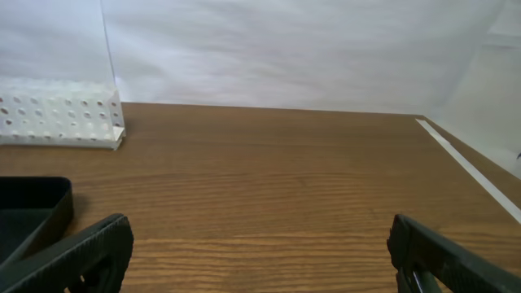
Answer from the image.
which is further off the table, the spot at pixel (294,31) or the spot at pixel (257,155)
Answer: The spot at pixel (294,31).
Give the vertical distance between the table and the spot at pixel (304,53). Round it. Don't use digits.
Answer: Fourteen centimetres.
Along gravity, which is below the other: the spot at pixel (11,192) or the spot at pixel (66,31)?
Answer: The spot at pixel (11,192).
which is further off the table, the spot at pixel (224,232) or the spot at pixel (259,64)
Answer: The spot at pixel (259,64).
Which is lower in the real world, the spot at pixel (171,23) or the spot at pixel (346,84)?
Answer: The spot at pixel (346,84).
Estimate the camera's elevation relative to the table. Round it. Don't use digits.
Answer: Twenty-five centimetres.
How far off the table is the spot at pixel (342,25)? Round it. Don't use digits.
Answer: Twenty centimetres.
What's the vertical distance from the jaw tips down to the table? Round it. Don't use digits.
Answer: Eighteen centimetres.
